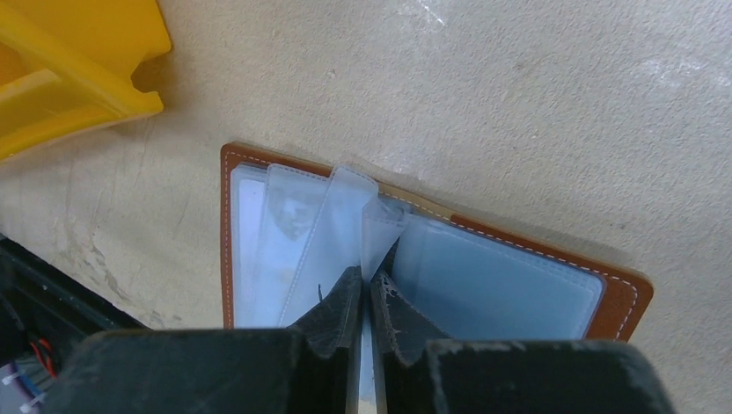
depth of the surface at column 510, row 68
11.0 centimeters or so.
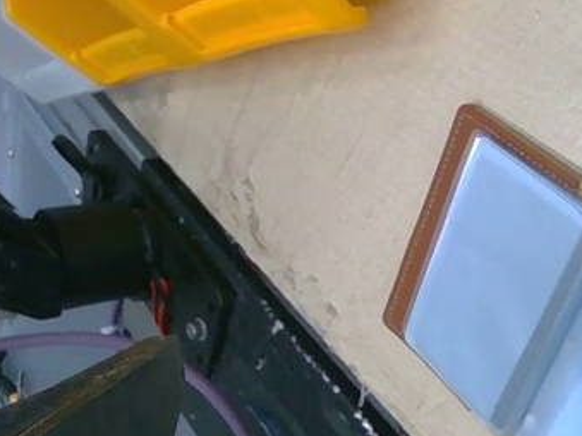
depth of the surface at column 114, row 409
11.7 centimeters or so.
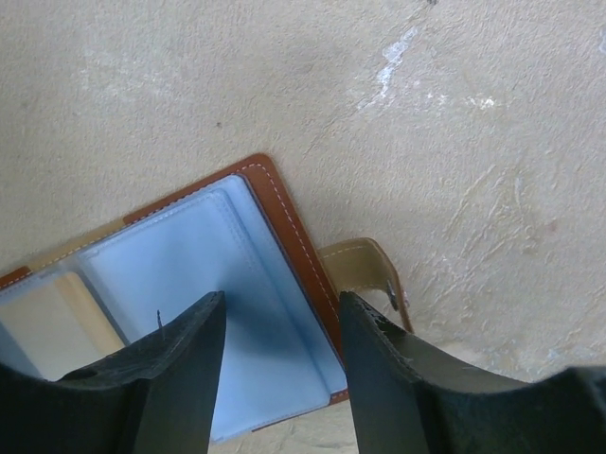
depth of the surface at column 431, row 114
14.1 centimeters or so.
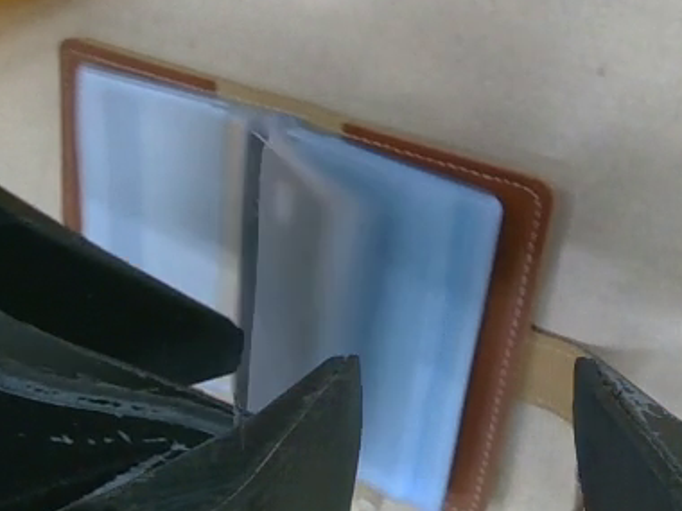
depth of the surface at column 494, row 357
19.9 centimeters or so.
